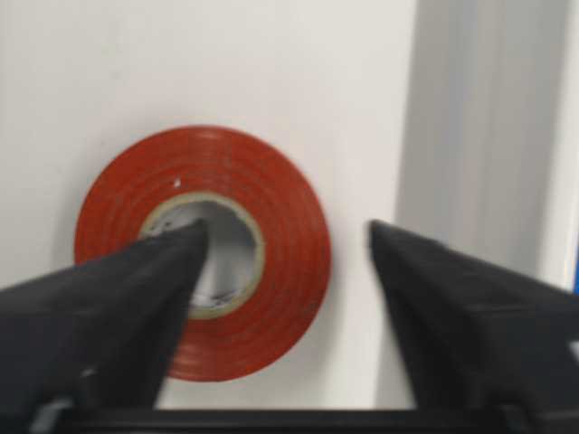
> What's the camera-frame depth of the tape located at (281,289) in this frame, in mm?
162 mm.
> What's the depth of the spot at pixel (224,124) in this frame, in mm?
183 mm.
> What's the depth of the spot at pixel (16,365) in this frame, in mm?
90 mm.
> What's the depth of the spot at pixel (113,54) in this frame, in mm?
185 mm.
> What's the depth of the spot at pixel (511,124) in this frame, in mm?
159 mm.
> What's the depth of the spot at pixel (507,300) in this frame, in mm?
97 mm.
